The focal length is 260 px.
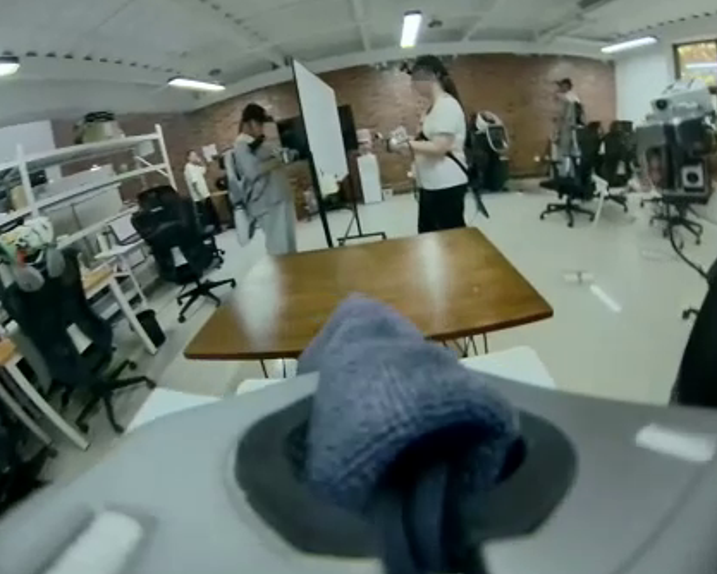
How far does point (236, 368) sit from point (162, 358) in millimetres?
702

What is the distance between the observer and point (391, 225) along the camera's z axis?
300.3cm

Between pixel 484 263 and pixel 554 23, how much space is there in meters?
4.412

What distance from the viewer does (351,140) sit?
3336 mm

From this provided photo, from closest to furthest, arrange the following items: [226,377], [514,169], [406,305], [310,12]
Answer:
[406,305]
[226,377]
[310,12]
[514,169]

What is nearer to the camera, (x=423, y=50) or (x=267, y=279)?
(x=267, y=279)

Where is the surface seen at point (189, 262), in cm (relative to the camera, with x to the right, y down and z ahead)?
(-135.9, -15.8, 191.4)

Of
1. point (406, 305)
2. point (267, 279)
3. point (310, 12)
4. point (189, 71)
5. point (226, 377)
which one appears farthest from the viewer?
point (189, 71)

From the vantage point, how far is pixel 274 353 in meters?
0.628

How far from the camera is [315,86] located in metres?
1.423

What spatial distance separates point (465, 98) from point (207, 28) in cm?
377.3

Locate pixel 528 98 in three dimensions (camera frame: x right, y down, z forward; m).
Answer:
(2.820, -3.041, 3.014)

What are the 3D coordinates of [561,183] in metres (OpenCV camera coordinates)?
(2.032, -0.974, 1.989)

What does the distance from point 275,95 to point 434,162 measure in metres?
3.902

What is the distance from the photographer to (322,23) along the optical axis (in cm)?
220.7

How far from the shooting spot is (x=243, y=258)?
3.027 meters

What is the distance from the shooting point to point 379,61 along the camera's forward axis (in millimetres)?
3084

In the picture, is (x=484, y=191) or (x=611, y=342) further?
(x=484, y=191)

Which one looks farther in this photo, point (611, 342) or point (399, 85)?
point (399, 85)

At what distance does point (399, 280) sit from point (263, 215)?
5.236 ft

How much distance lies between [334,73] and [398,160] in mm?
1832

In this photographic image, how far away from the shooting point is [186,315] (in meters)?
2.170

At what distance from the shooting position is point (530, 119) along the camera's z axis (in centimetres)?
318.7
